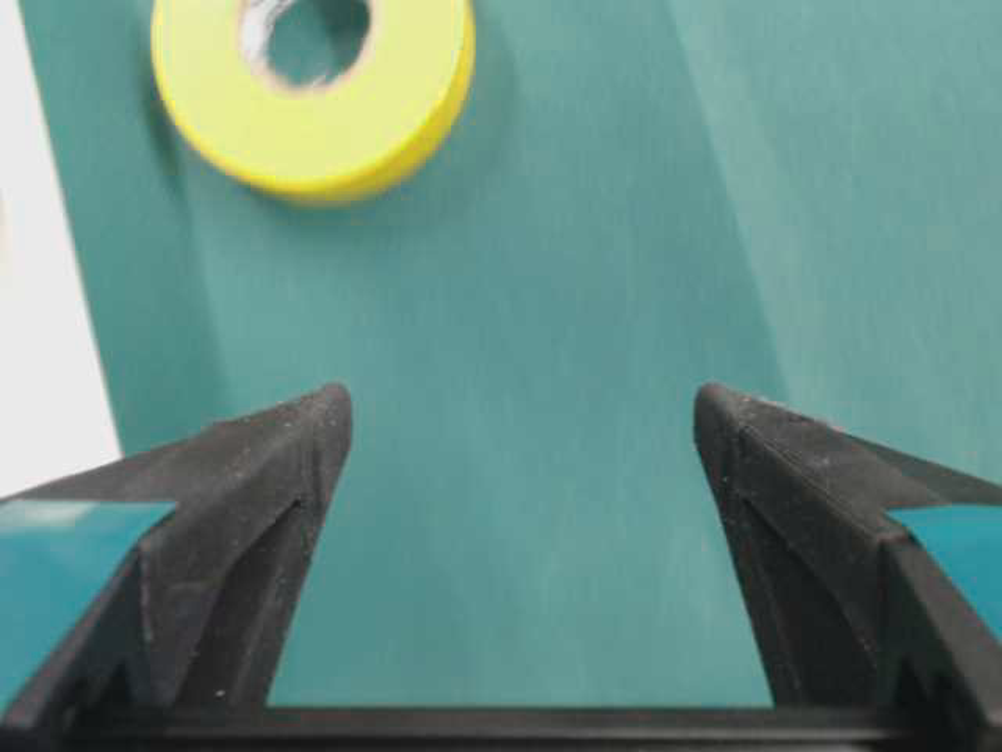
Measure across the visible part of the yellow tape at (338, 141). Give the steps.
Physical span ≈ 7.1 cm
Edge pixels: (163, 101), (464, 101)
Span in pixels = 464 - 163 = 301 px
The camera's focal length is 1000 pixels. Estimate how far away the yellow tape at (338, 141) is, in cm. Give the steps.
Distance = focal length · physical span / span in pixels = 1000 · 7.1 / 301 = 23.6 cm
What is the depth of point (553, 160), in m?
0.241
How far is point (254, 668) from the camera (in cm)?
12.7
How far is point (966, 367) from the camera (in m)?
0.227
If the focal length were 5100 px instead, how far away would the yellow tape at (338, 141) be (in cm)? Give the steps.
Distance = focal length · physical span / span in pixels = 5100 · 7.1 / 301 = 120.3 cm
